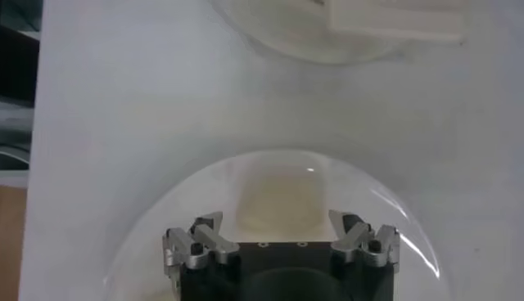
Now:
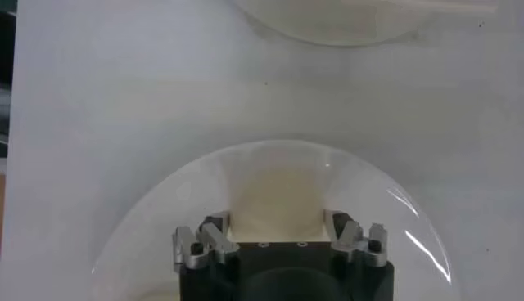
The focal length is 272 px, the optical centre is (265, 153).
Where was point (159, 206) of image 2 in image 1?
[169, 212]
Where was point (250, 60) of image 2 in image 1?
[251, 78]
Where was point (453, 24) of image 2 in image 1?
[435, 44]
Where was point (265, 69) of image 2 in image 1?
[266, 85]
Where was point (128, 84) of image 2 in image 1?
[140, 100]
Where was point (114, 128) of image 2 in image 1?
[127, 140]
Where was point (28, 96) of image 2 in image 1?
[48, 112]
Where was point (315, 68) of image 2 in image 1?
[311, 84]
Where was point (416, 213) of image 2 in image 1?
[406, 216]
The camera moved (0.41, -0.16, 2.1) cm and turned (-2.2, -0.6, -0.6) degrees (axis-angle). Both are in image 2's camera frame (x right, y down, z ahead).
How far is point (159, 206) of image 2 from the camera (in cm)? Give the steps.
Same point in image 1: (169, 212)
Lens distortion: small
Without the rotation = (169, 212) rotated by (2.2, 0.6, 0.6) degrees = (172, 200)
Parallax in x = 172 - 159 = 13 px
Pixels from centre = 172 - 265 = -93 px
Depth = (focal length * move right - pixels from centre * move ahead) / parallax = (272 * 0.41 - (-93) * 2.1) / 13 = (111.52 - (-195.3)) / 13 = 306.82 / 13 = 23.6 cm
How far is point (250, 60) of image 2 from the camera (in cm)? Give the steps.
Same point in image 1: (251, 78)
Lens distortion: small
Without the rotation = (251, 78) rotated by (2.2, 0.6, 0.6) degrees = (255, 67)
Parallax in y = 67 - 60 = 7 px, too small to triangulate
Depth ~ 24.9 cm
